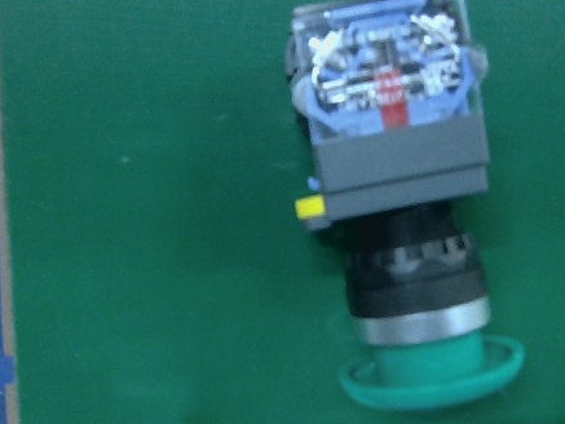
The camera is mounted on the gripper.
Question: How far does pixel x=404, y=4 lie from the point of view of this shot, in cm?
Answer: 11.1

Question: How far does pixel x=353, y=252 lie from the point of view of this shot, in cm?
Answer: 12.3

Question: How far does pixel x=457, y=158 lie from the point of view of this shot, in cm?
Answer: 10.9

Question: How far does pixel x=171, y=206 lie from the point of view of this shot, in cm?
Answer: 13.7

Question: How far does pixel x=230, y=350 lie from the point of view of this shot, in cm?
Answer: 13.9

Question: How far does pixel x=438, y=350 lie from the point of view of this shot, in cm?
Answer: 11.6

